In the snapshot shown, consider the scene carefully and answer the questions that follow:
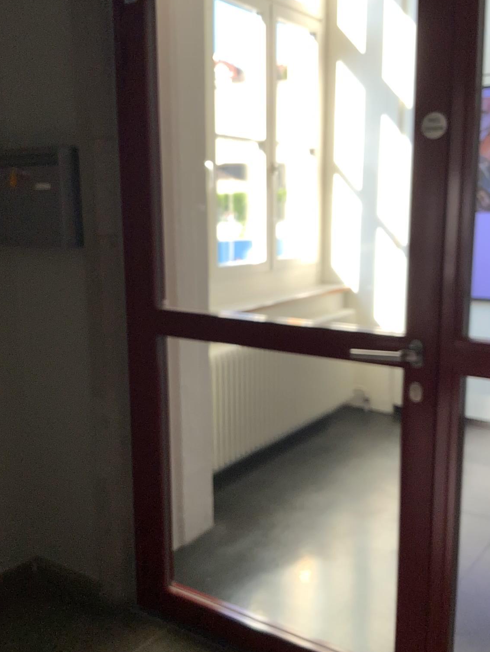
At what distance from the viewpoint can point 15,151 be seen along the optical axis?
2.37m

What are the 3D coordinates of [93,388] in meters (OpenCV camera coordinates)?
(-0.52, 0.22, 2.42)

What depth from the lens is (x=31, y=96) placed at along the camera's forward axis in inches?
95.2

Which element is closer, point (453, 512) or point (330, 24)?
point (453, 512)

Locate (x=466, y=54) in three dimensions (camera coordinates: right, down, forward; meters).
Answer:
(0.51, -0.63, 1.64)

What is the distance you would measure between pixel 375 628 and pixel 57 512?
1245mm

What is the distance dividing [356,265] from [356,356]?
2.98 m

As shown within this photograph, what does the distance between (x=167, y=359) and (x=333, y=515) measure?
1192 millimetres

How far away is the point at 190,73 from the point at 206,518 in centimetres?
188

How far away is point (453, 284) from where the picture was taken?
5.67 feet

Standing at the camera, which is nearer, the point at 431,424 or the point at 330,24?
the point at 431,424

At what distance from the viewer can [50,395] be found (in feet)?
8.53

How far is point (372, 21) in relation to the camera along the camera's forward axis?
4.46 m

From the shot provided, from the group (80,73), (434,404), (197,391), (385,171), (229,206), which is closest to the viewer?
(434,404)

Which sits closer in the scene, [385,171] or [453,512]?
[453,512]

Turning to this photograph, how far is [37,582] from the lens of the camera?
264cm

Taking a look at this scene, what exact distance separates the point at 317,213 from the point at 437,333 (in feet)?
10.6

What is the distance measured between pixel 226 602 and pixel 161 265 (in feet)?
3.90

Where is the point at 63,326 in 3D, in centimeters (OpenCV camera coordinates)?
(-64, 0, 250)

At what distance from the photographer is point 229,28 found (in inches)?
154

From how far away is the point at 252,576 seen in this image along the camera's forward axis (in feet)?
8.90

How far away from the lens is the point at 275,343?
6.62 feet

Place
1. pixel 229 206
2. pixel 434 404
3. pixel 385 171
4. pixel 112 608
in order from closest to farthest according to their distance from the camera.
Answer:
1. pixel 434 404
2. pixel 112 608
3. pixel 229 206
4. pixel 385 171
